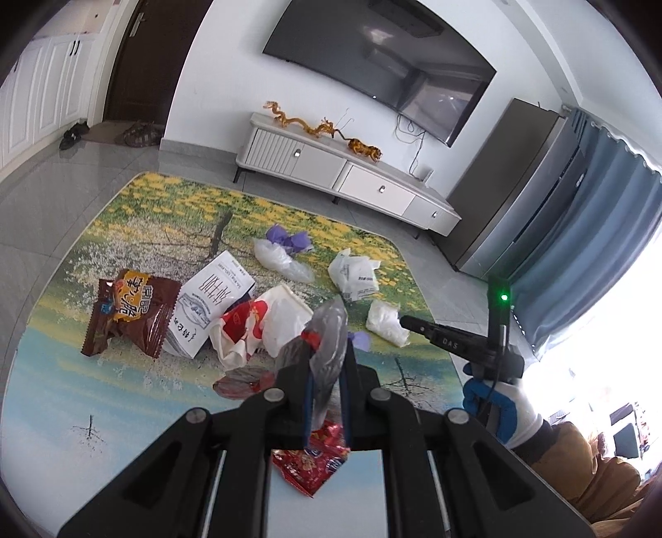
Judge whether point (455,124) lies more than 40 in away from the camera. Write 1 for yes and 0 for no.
1
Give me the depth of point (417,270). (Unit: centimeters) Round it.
168
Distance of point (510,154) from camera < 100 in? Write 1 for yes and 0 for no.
1
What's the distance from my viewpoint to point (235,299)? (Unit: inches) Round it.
10
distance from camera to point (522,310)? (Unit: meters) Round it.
2.02
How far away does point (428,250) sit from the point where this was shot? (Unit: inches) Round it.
81
